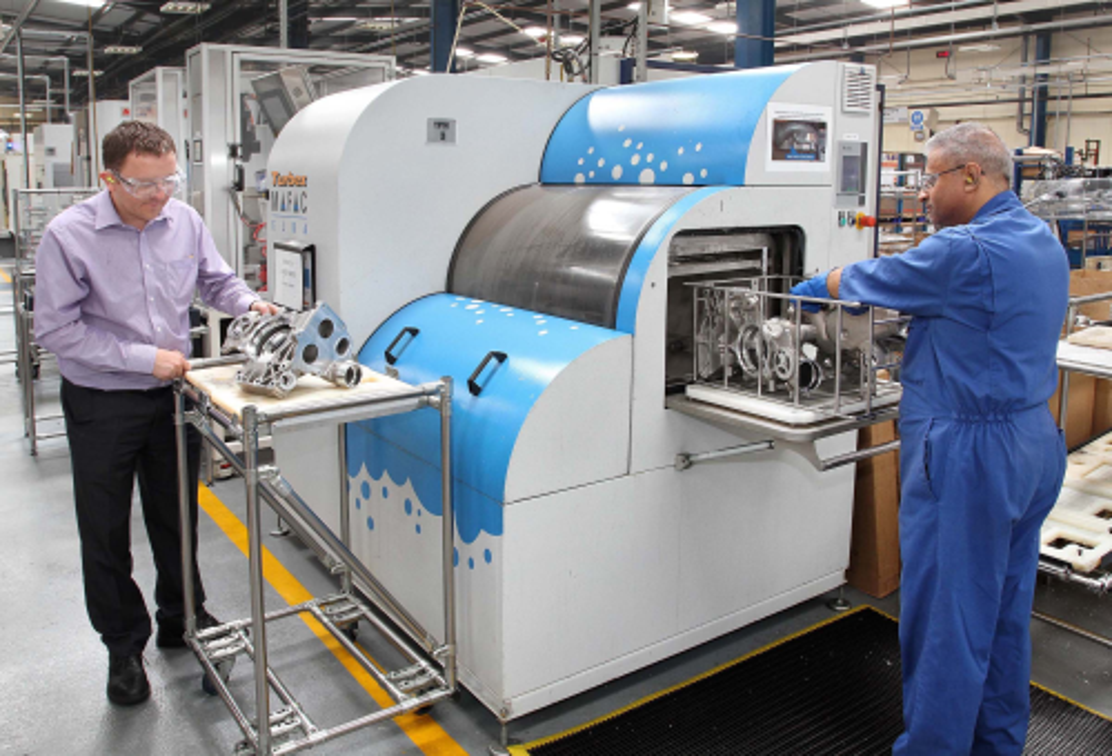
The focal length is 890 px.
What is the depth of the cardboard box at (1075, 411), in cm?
421.5
